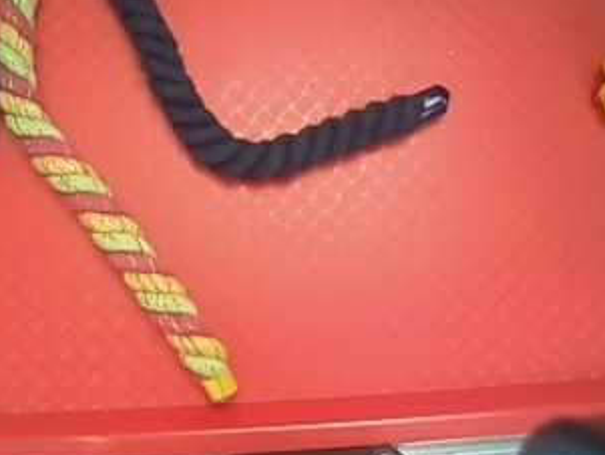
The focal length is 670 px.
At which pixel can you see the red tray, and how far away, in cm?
(463, 284), 29.2 cm

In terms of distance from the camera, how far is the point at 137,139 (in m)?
0.289

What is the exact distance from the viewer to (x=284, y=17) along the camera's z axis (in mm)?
301

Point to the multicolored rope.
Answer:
[91, 190]

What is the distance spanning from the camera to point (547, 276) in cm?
29.5

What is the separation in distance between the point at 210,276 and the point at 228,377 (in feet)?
0.144

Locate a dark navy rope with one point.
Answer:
(185,111)

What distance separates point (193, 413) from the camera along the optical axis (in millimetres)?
275

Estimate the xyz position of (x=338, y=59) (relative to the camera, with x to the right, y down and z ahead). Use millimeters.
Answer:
(16, -75, 300)

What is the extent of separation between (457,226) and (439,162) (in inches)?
1.17

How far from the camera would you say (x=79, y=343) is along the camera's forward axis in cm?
27.8

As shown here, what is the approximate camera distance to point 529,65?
306 mm

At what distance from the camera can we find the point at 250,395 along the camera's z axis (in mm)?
280

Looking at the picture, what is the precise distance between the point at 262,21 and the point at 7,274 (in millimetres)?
159

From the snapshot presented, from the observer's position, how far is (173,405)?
0.278 meters

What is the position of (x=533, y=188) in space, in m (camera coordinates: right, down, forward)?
(0.103, -0.018, 0.300)

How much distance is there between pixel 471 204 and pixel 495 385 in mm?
80
